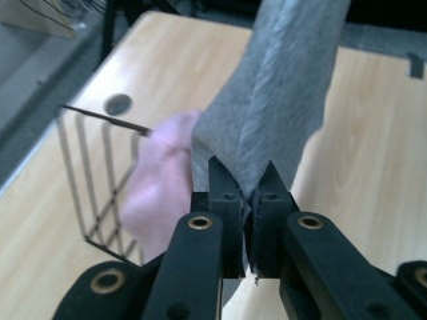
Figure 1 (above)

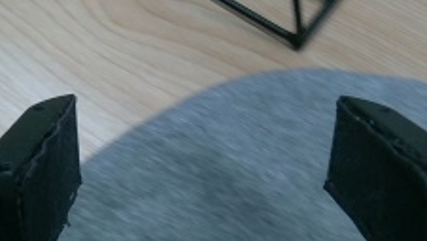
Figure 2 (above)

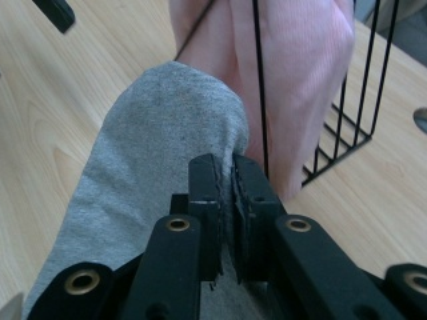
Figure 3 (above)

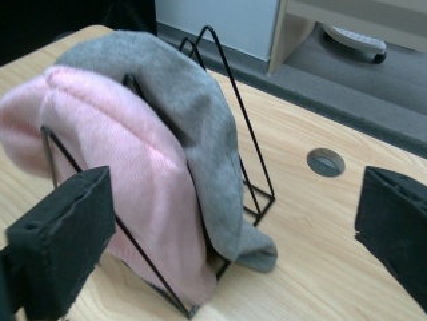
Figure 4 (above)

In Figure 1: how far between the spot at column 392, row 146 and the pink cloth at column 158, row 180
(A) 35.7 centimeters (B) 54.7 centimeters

A

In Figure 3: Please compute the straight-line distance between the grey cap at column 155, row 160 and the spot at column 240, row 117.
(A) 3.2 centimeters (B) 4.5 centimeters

B

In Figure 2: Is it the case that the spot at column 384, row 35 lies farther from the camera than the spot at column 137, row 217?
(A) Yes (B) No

A

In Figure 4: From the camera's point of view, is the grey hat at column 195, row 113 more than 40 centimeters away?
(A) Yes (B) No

B

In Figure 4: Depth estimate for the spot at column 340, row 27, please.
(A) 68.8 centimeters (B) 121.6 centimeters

B

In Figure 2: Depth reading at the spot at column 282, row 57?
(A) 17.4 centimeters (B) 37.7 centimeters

A

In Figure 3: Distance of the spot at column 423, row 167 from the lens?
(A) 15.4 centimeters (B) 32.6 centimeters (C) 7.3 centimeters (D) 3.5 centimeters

B

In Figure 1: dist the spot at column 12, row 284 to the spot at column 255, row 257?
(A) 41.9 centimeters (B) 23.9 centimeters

A

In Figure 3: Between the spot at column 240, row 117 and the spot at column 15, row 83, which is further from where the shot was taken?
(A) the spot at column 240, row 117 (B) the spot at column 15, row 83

B

